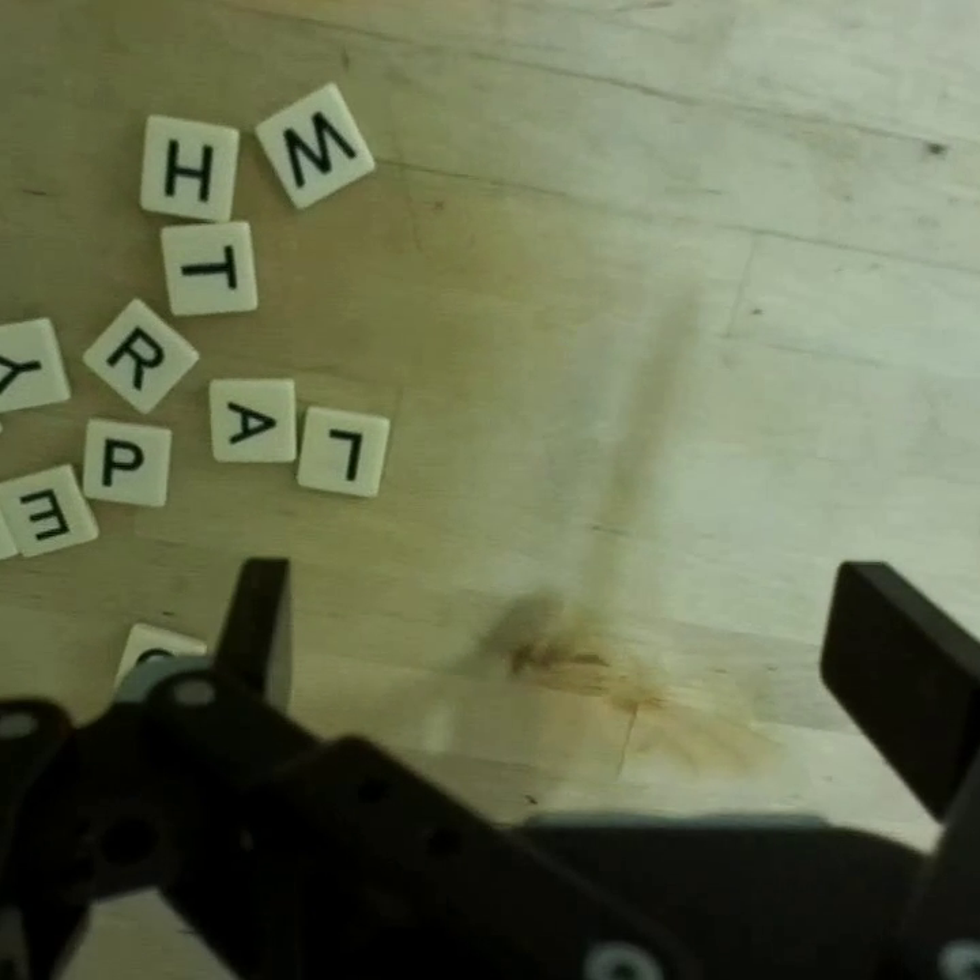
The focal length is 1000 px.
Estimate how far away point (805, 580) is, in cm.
24.1
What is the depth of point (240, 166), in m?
0.209
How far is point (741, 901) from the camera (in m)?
0.085
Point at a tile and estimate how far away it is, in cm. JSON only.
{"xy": [138, 355], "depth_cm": 21.8}
